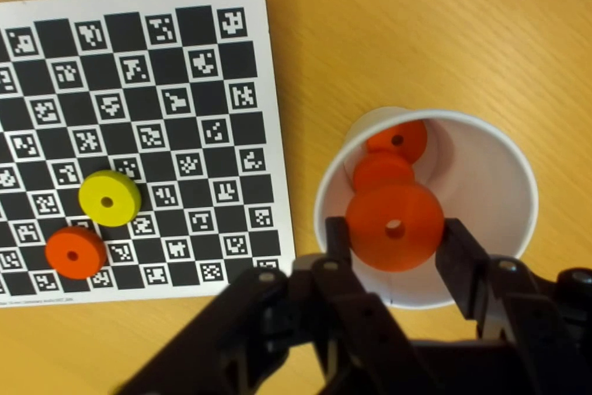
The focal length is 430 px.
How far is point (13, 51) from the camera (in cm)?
24.3
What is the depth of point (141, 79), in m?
0.248
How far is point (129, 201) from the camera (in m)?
0.268
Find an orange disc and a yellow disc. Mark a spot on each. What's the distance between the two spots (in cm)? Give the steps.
Orange disc: at (76, 243), depth ~ 28.1 cm
Yellow disc: at (111, 187), depth ~ 26.4 cm
Offset across the image ~ 4.8 cm
Depth offset = 28.1 - 26.4 = 1.7 cm
Distance = sqrt(offset across the image**2 + depth offset**2) = sqrt(4.8**2 + 1.7**2) = 5.1 cm
